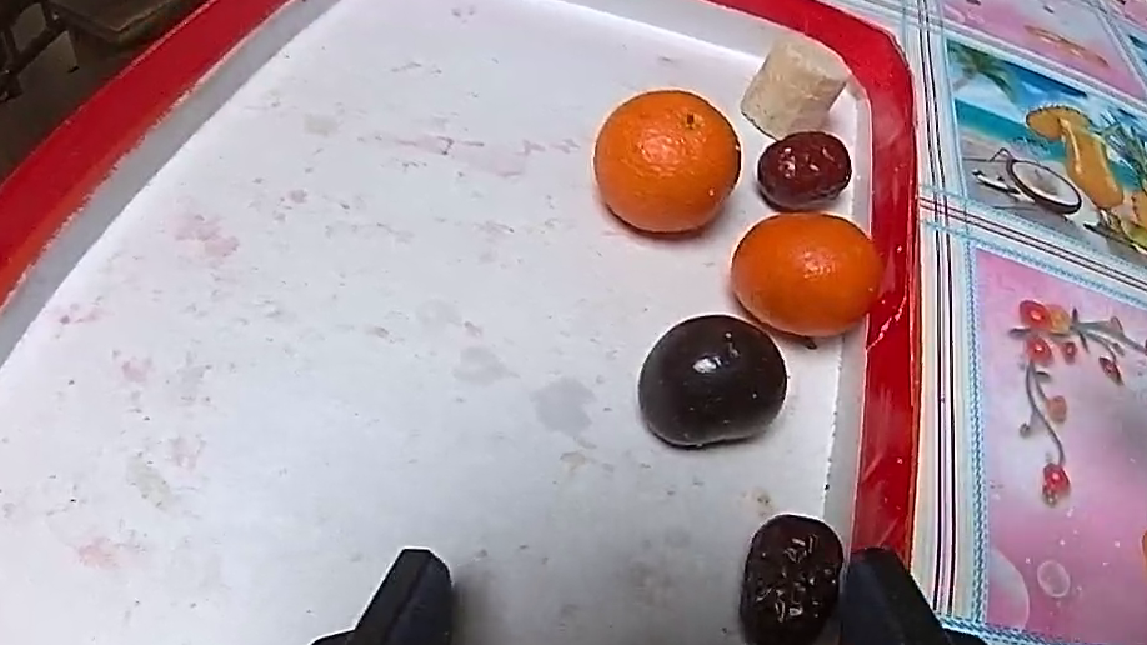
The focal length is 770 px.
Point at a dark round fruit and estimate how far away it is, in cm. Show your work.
Pixel: (711, 376)
Edge pixels: (637, 389), (786, 373)
Size in pixels = √((786 - 637)² + (389 - 373)²) = 150 px
True size ≈ 3.0 cm
Depth = focal length × true size / size in pixels = 770 × 3.0 / 150 = 15.4 cm
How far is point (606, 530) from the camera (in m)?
0.148
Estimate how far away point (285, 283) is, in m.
0.167
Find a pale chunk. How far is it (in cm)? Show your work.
Pixel: (792, 85)
Edge pixels: (758, 70), (830, 111)
Size in pixels = √((830 - 758)² + (111 - 70)²) = 83 px
True size ≈ 2.6 cm
Depth = focal length × true size / size in pixels = 770 × 2.6 / 83 = 24.1 cm
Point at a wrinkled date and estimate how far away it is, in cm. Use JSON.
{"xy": [786, 586], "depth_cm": 13.4}
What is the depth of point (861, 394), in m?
0.173
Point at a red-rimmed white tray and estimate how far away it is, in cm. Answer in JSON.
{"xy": [903, 194], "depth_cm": 19.5}
